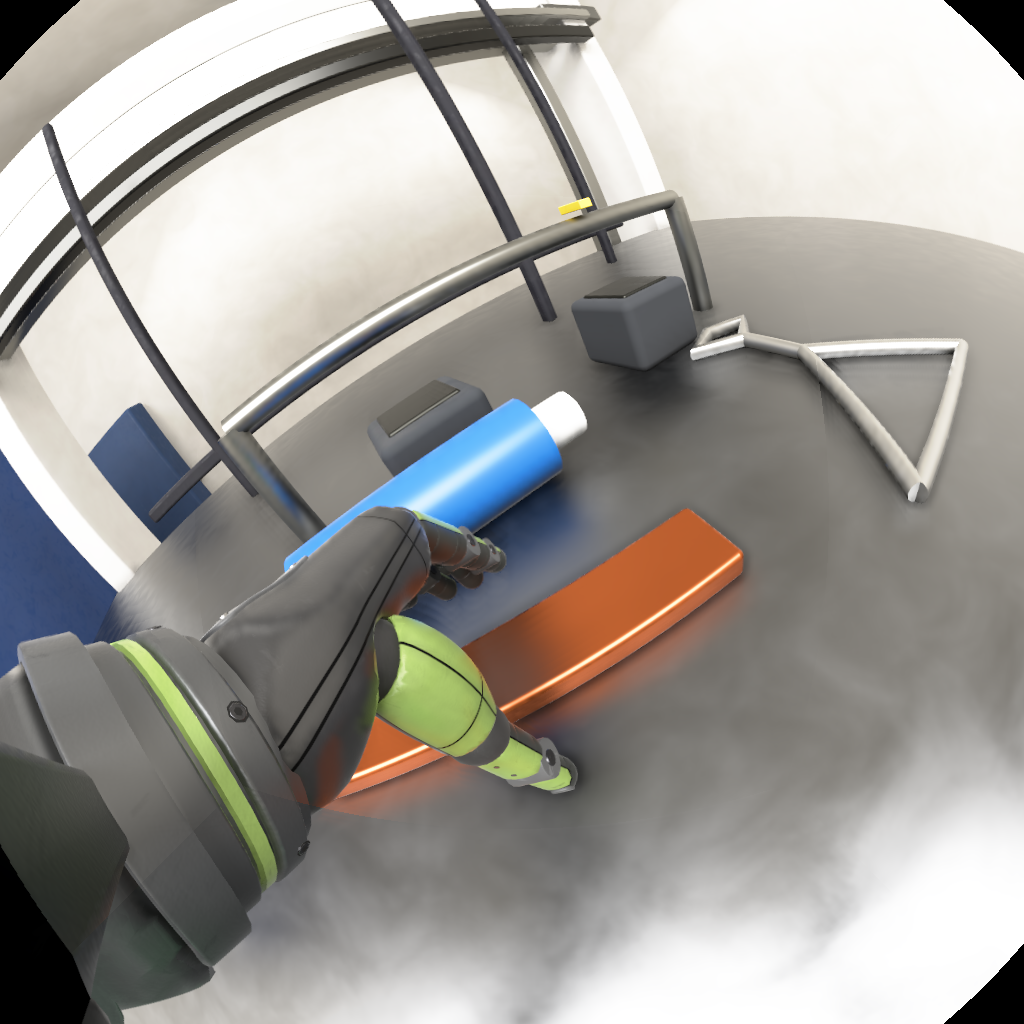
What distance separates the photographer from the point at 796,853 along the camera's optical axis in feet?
0.277

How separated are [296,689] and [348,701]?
0.037 feet

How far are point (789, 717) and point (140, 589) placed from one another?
1.232m

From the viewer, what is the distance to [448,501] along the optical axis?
0.264m

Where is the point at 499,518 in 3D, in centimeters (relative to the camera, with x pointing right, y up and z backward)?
(-1.0, -0.5, -30.9)

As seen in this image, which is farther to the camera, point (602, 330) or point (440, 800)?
point (602, 330)

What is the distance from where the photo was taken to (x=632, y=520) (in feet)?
0.820

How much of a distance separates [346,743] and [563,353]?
532 millimetres

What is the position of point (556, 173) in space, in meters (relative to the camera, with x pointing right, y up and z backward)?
(0.435, 3.312, -2.959)

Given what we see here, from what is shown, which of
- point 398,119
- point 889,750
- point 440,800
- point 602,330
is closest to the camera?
point 889,750

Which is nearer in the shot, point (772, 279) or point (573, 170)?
point (772, 279)

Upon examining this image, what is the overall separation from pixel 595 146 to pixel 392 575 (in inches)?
72.03

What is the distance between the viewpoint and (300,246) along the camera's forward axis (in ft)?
7.850

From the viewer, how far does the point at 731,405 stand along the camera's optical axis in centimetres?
29.1

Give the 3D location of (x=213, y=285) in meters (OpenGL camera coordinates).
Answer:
(-2.327, 1.766, -2.186)

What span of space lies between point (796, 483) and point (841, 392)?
102 millimetres

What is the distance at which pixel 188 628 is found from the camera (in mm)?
418

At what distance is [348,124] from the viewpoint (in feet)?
6.613

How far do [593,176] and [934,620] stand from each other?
157.5 cm

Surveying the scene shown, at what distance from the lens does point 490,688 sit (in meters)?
0.183

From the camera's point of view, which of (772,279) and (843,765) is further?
(772,279)

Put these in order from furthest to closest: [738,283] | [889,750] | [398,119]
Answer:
[398,119] > [738,283] > [889,750]

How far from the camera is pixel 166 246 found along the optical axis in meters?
1.818
